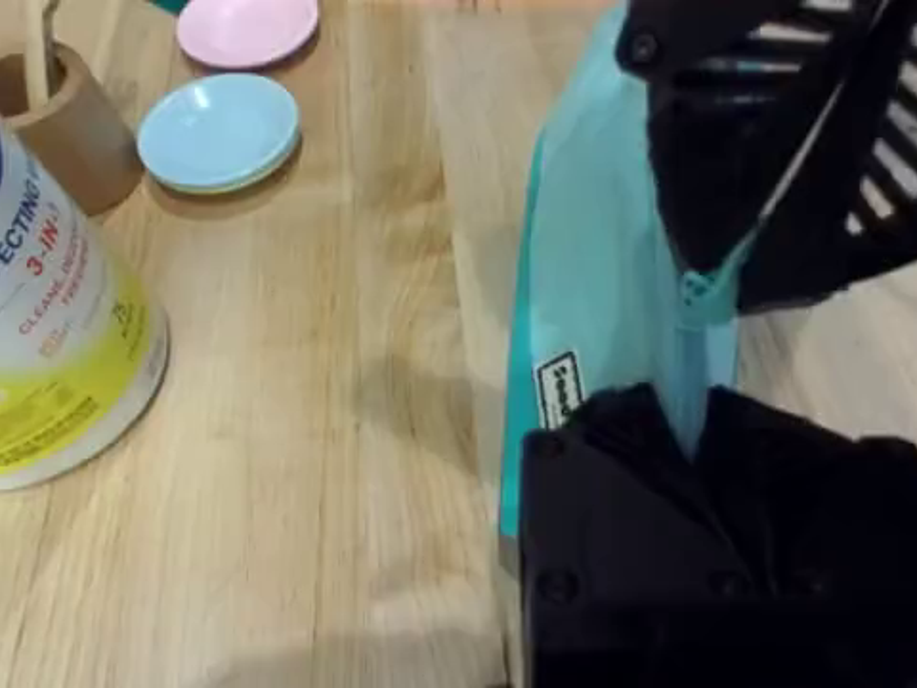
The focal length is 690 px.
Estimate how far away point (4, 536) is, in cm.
26.4
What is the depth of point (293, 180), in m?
0.349
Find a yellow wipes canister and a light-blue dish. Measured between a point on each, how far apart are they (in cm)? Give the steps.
Yellow wipes canister: pixel (10, 287), depth ≈ 21.1 cm
Light-blue dish: pixel (218, 130), depth ≈ 35.2 cm
Difference in the image plane ≈ 9.2 cm
Depth difference = 35.2 - 21.1 = 14.1 cm
Total distance = √(difference in the image plane² + depth difference²) = √(9.2² + 14.1²) = 16.8 cm
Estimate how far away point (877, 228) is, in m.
0.142
